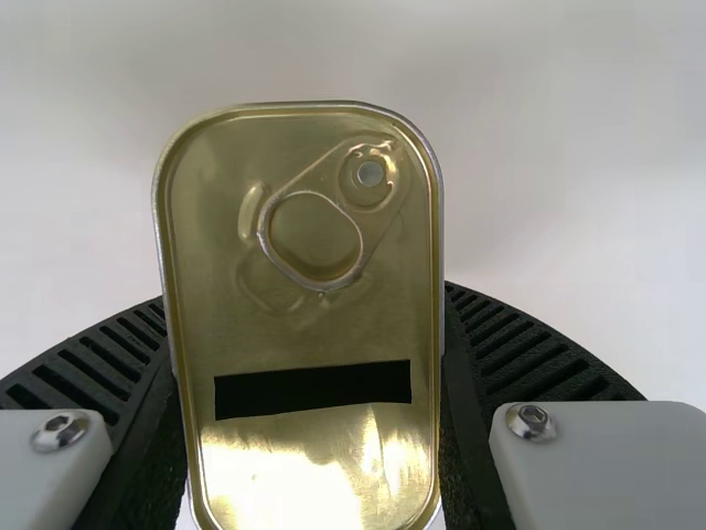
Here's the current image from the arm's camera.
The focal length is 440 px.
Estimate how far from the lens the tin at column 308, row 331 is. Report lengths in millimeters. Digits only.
85
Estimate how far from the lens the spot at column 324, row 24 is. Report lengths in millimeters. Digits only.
195
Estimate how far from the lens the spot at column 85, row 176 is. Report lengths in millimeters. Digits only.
199
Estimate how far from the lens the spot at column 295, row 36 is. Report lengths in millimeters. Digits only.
195
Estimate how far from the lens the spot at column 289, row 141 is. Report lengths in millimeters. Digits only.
79
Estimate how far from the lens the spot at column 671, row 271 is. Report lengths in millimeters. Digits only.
218
